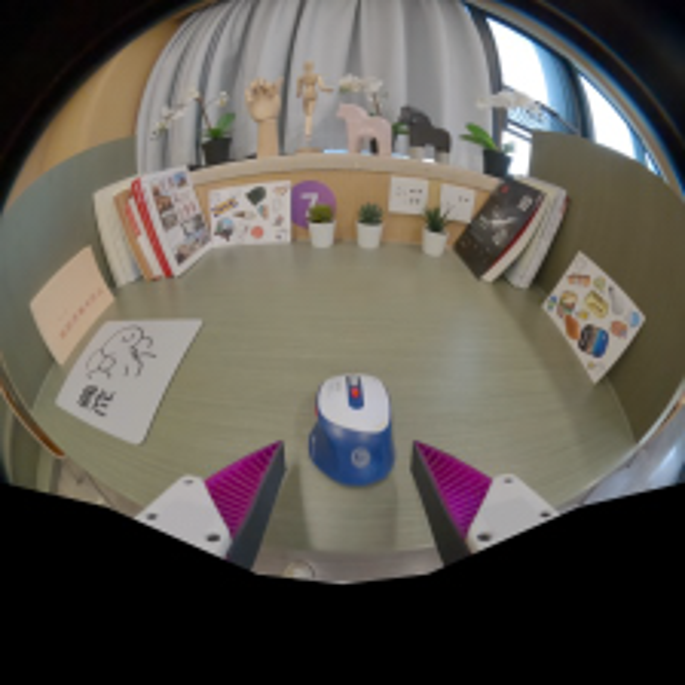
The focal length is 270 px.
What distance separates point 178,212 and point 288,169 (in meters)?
0.265

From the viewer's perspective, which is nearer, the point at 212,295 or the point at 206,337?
the point at 206,337

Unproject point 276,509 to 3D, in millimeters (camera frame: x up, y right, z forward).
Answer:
(-133, -52, 177)

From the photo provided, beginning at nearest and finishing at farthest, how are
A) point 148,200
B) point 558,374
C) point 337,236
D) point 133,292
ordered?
1. point 558,374
2. point 148,200
3. point 133,292
4. point 337,236

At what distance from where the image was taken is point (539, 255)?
16.41 inches

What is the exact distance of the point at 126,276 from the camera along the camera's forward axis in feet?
1.530

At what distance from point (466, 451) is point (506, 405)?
84 millimetres

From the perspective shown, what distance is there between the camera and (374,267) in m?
0.489

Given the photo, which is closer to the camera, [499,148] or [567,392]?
[567,392]

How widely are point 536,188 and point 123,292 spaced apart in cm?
90.6

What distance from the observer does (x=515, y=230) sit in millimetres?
401

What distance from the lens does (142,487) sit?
16.6cm

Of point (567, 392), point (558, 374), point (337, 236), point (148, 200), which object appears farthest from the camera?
point (337, 236)

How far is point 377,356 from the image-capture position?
0.312m

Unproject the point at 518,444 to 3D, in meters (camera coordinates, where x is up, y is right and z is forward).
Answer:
(-0.106, 0.179, 0.215)

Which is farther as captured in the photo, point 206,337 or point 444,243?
point 444,243

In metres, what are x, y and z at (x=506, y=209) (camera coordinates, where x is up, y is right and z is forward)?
(0.279, 0.344, 0.434)

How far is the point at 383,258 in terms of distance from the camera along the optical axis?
52.7cm

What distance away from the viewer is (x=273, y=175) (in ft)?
1.657

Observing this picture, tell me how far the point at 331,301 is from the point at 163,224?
38.9cm

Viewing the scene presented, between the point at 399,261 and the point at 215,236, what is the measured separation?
446 mm

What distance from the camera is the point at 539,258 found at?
421mm

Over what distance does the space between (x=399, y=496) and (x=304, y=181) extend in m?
0.598
